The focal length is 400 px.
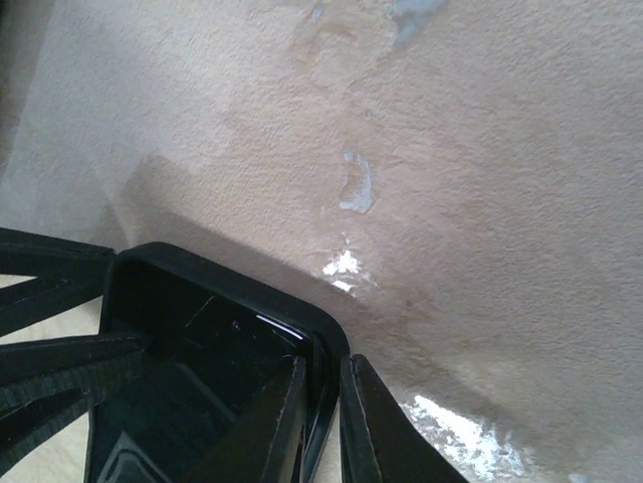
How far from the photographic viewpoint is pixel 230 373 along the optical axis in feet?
0.354

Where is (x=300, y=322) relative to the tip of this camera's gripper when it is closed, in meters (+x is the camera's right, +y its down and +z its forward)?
(-0.006, -0.013, 0.002)

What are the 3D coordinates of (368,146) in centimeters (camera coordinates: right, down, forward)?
(1.1, -2.2, 9.2)

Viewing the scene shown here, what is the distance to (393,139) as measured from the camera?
0.293ft

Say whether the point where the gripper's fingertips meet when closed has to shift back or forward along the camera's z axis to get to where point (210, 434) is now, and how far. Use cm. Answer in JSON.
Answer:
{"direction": "forward", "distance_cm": 1.9}

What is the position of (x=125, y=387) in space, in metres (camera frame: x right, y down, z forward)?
(-0.062, 0.046, 0.122)

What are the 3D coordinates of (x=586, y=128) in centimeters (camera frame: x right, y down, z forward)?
(5.1, -2.2, 7.5)

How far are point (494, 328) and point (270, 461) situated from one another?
0.189 ft

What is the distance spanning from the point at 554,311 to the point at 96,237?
135mm

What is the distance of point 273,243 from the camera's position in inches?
4.18

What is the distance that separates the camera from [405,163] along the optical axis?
89mm

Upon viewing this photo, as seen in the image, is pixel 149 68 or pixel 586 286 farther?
pixel 149 68

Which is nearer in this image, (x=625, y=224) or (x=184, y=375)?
(x=625, y=224)

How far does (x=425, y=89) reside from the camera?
0.085 m

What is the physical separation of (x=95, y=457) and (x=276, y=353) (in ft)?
0.282

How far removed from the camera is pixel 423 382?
98 mm

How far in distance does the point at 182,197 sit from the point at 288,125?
0.131ft

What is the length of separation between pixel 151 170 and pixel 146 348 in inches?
2.05

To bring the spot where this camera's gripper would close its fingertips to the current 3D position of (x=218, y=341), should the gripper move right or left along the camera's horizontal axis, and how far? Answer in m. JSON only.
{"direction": "left", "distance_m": 0.029}

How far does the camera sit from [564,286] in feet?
0.269

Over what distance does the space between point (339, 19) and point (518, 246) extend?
0.211 ft

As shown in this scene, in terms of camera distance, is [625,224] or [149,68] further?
[149,68]

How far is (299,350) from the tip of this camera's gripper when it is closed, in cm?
0.9

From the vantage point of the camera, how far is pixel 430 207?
0.089 metres

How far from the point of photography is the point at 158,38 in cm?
10.8
